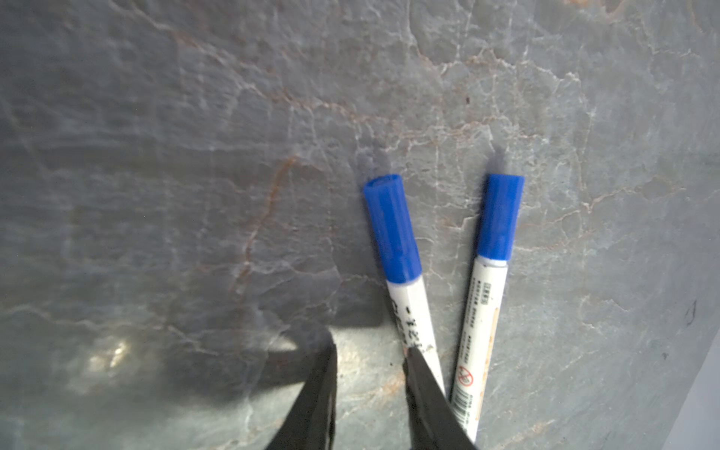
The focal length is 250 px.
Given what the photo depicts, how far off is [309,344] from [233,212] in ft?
0.171

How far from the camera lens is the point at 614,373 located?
0.244 meters

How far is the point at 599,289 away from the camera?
18.8cm

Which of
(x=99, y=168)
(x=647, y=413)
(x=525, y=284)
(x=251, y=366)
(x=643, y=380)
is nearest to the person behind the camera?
(x=99, y=168)

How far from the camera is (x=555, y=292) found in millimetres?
160

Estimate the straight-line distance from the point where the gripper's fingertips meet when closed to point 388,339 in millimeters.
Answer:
19

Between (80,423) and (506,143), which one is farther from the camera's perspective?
(506,143)

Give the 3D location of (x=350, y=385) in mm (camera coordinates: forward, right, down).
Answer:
(105, -6, 64)

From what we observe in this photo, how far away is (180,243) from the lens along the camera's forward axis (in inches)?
2.71

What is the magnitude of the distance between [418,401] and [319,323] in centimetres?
4.0

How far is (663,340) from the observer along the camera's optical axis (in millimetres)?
291

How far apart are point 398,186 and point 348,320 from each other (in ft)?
0.169

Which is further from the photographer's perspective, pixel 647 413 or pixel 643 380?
pixel 647 413

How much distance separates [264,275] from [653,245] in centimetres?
30.8

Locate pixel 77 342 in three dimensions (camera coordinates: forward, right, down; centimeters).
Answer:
(6.4, -7.3, 2.9)

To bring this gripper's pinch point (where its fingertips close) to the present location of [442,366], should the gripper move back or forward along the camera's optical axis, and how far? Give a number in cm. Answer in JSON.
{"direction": "forward", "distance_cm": 3.6}

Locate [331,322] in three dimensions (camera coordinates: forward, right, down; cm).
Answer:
(9.5, -1.2, 3.5)

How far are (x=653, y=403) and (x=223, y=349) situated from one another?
1.785ft

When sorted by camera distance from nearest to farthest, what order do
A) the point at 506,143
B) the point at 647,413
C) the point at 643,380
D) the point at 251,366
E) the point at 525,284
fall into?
1. the point at 251,366
2. the point at 506,143
3. the point at 525,284
4. the point at 643,380
5. the point at 647,413

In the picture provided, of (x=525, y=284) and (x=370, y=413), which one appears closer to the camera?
(x=370, y=413)

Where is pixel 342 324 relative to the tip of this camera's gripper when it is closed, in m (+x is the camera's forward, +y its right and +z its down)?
(0.003, -0.008, -0.014)

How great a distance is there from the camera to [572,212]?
149 mm

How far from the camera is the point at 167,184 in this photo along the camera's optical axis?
0.065 meters

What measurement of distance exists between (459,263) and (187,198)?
10.6 cm

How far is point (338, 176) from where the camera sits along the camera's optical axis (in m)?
0.083

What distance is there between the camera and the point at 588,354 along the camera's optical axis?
206 millimetres

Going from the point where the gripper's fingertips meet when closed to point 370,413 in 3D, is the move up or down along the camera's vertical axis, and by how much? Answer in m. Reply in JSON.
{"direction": "down", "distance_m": 0.030}
